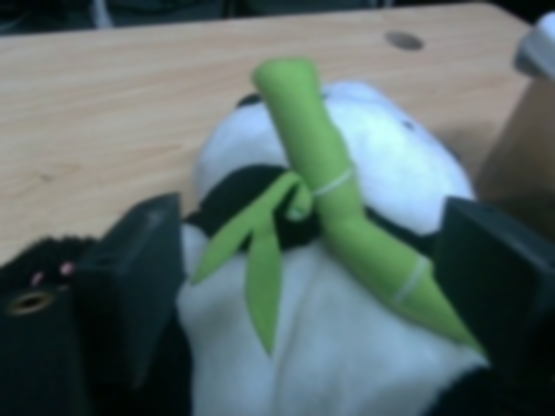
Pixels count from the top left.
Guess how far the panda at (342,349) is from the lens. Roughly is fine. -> I'd say 11 cm.
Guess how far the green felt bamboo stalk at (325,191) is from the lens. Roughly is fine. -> 12 cm, roughly.
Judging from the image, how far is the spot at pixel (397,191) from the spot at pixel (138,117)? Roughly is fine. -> About 23 cm.
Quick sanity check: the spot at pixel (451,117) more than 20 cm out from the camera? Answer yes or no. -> Yes
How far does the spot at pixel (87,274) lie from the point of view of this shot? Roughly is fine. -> Close to 6 cm.
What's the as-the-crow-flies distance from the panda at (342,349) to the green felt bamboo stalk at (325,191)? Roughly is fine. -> About 5 cm, straight-line.
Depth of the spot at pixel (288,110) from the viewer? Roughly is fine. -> Looks like 12 cm.
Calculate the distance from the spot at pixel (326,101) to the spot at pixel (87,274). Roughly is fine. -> Just about 13 cm.
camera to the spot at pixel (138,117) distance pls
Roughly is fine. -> That's 31 cm.
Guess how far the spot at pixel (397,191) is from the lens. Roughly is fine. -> It's roughly 15 cm from the lens.
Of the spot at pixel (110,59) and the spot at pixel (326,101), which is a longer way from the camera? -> The spot at pixel (110,59), I'd say.
